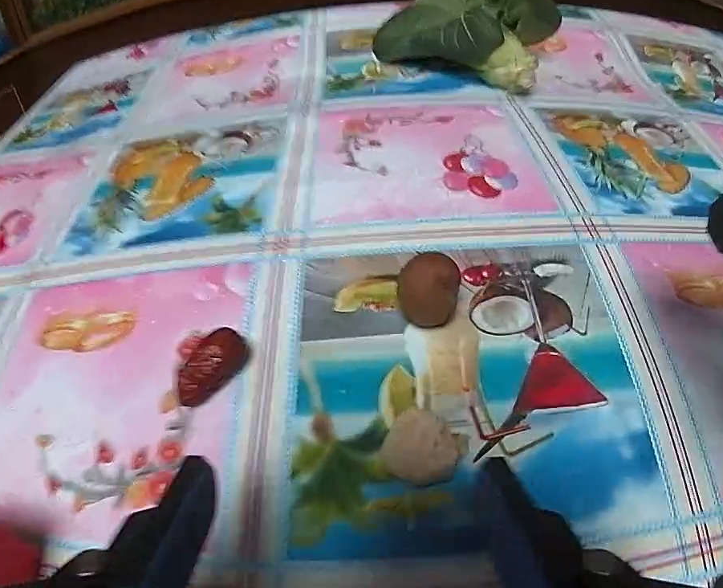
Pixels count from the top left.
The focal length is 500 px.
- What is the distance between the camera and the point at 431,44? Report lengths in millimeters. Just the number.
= 334
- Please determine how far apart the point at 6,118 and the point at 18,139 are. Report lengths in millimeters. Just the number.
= 1036
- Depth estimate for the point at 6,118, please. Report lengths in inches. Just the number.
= 41.6
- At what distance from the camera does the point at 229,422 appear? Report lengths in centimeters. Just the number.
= 16.2
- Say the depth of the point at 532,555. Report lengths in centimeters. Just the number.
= 7.7
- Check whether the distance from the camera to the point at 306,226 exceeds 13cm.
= yes
